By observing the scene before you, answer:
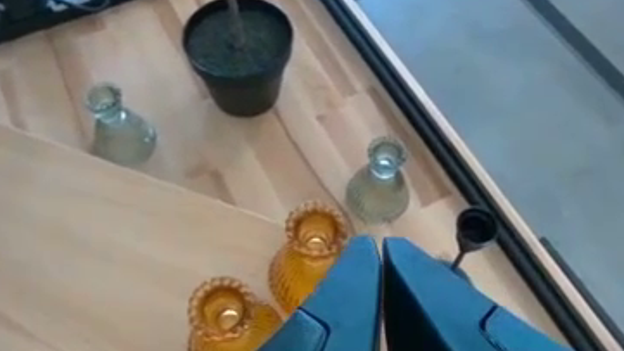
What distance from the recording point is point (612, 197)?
1645mm

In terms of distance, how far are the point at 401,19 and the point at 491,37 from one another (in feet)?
1.065

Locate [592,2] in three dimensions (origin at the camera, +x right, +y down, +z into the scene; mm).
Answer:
(1053, -650, 2063)

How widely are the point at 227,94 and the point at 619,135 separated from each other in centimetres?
155.9

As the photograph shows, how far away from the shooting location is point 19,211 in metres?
0.461

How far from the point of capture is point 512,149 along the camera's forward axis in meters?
1.730

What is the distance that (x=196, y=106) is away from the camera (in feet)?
2.286

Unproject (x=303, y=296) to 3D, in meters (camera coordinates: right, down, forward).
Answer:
(-0.006, 0.086, 0.402)

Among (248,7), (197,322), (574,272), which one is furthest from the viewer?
(574,272)

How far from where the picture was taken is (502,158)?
1715 millimetres

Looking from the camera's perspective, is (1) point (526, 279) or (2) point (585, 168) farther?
(2) point (585, 168)

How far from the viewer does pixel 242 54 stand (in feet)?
2.058

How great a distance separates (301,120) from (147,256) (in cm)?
29.8

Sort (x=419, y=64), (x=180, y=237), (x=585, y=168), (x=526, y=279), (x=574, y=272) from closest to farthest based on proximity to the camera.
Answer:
(x=180, y=237)
(x=526, y=279)
(x=574, y=272)
(x=585, y=168)
(x=419, y=64)

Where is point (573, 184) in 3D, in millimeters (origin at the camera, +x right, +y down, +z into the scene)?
(789, 26, 1669)

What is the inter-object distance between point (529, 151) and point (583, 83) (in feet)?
1.199

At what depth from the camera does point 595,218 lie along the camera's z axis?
160.8 cm

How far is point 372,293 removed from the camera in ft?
0.265

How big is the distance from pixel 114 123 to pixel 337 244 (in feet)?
1.196

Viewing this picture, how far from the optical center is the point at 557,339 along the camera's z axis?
0.556 metres

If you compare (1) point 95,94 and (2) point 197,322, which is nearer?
(2) point 197,322

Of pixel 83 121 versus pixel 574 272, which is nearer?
pixel 83 121
